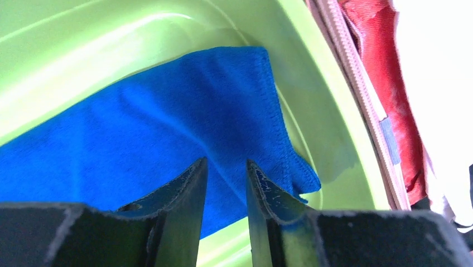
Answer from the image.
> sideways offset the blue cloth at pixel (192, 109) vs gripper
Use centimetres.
2.4 centimetres left.
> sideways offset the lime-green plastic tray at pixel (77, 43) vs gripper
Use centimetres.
9.3 centimetres left.
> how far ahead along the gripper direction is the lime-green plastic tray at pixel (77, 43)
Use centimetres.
5.6 centimetres.
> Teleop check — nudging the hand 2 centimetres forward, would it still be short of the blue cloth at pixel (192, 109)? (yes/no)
Yes.
